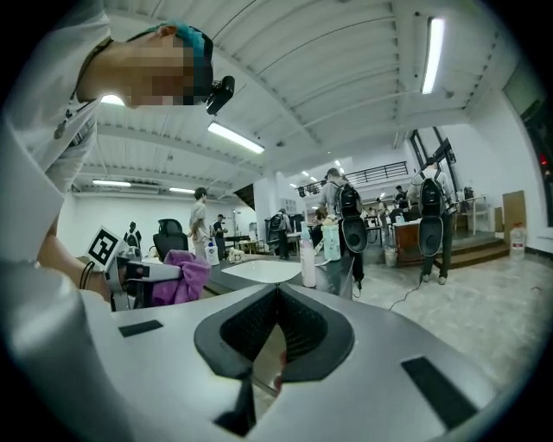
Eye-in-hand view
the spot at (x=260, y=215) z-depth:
4.26 m
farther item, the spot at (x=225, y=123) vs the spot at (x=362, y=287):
the spot at (x=225, y=123)
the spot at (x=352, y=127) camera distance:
2.24 m
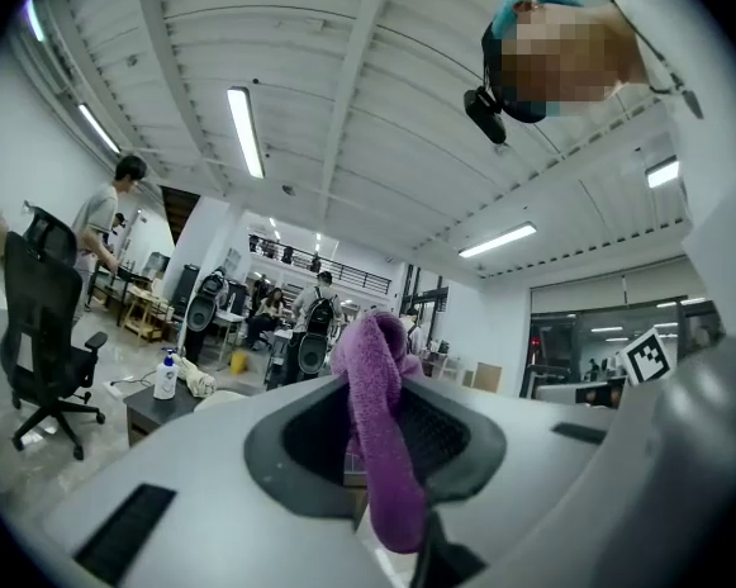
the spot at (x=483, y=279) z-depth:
4.14 m
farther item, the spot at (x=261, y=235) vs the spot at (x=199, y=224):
the spot at (x=261, y=235)
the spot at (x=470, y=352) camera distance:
3.96 m
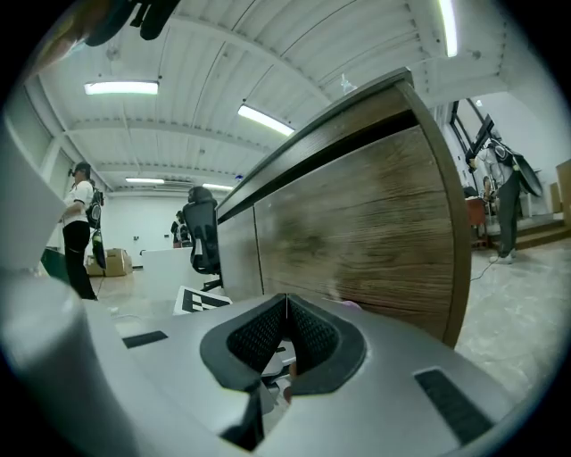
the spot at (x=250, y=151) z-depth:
2.97 m
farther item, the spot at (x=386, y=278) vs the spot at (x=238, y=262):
the spot at (x=238, y=262)
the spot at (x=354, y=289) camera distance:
0.16 m
